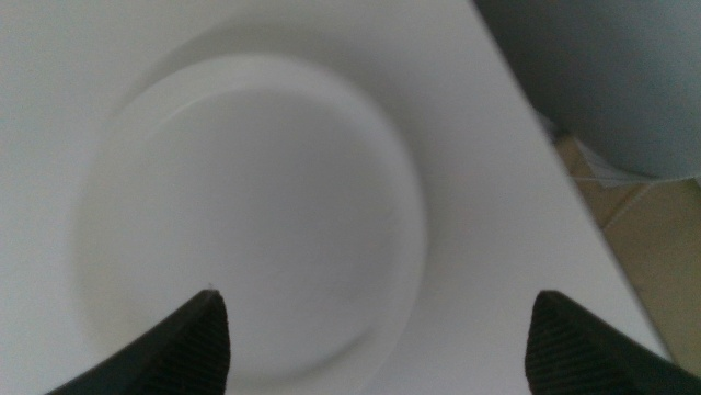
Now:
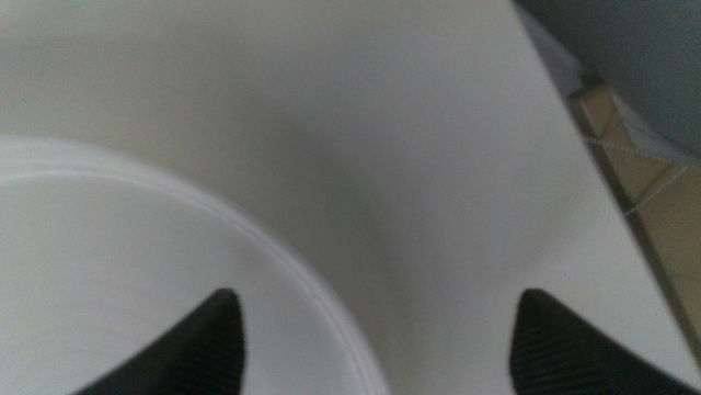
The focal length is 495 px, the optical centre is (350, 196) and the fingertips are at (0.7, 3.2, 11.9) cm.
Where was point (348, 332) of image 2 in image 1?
[405, 184]
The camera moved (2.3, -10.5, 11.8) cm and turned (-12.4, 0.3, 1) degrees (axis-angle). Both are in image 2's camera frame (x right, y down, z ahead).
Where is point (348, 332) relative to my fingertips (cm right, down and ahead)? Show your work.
Match in image 1: (405, 184)
Lens distortion: small
Without the rotation = (405, 184) rotated by (12.4, -0.3, -1) degrees = (403, 74)
Disparity in y = 74 - 332 = -258 px
Pixels from centre = 74 - 196 = -122 px
Depth = (focal length * move down - pixels from centre * move ahead) / disparity = (495 * (-10.5) - (-122) * 11.8) / (-258) = (-5197.5 - (-1439.6)) / (-258) = -3757.9 / (-258) = 14.6 cm
Right of the camera = (x - centre x) * depth / focal length = (348 - 350) * 14.6 / 495 = -0.1 cm
Down from the camera = (y - centre y) * depth / focal length = (332 - 196) * 14.6 / 495 = 4.0 cm
Offset = (right, down, depth) - fingertips = (-0.1, 4.0, 14.6) - (0.7, 3.2, 11.9) = (-0.8, 0.8, 2.7) cm
If I closed now, would that point be between the fingertips? no
